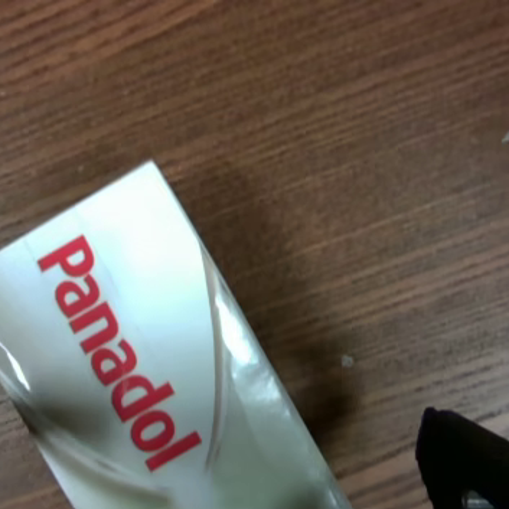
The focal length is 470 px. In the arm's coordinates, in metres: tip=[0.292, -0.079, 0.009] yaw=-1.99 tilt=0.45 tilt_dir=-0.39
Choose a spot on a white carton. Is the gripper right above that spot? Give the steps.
White carton: at (100, 307)
Going straight down, the gripper lands at: (208, 429)
Gap right in the picture ≈ -0.020 m
Gap up in the picture ≈ 0.026 m
Picture right, in the arm's axes = (cos(yaw), sin(yaw)) = (cos(-1.99), sin(-1.99)) = (-0.407, -0.913)
Picture up, in the arm's axes = (-sin(yaw), cos(yaw)) = (0.913, -0.407)
Move = gap right * picture right + gap up * picture up = -0.020 * (-0.407, -0.913) + 0.026 * (0.913, -0.407) = (0.032, 0.008) m
Goal = tip + move = (0.292, -0.079) + (0.032, 0.008) = (0.324, -0.071) m
Distance to move = sqrt(0.032^2 + 0.008^2) = 0.033 m
Lined up (within 0.02 m)? 0.033 >= 0.02, so no
